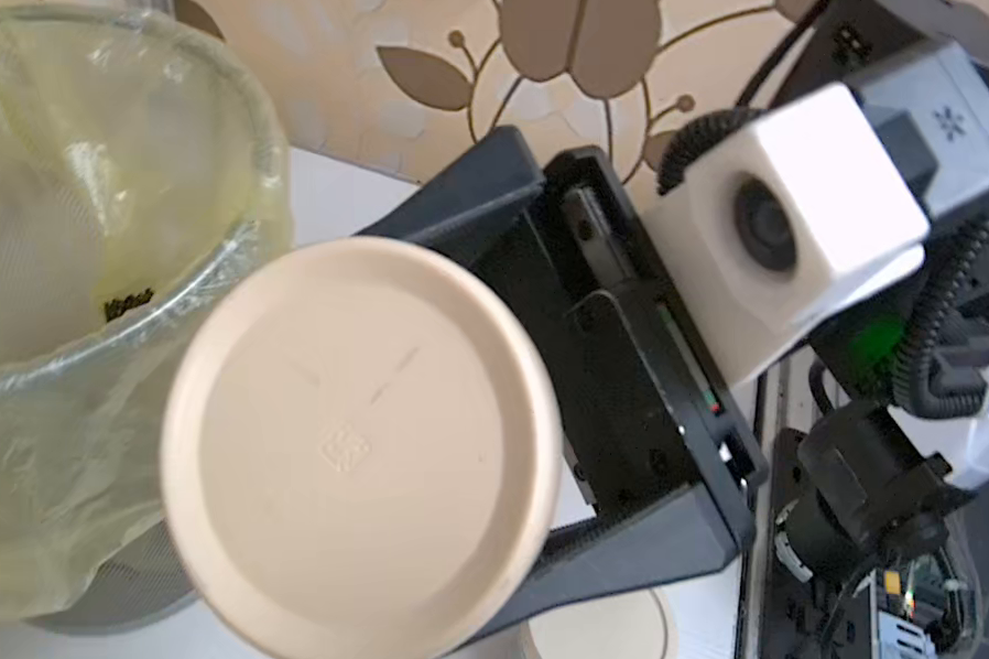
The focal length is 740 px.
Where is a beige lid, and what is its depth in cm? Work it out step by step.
Pixel: (361, 436)
Edge pixels: (211, 604), (507, 308)
Span in pixels = √((507 − 211)² + (604 − 308)²) = 419 px
Physical span ≈ 8.0 cm
Distance = focal length × physical span ÷ span in pixels = 740 × 8.0 ÷ 419 = 14.1 cm
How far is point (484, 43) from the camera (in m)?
0.732
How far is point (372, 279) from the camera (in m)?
0.151
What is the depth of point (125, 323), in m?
0.287
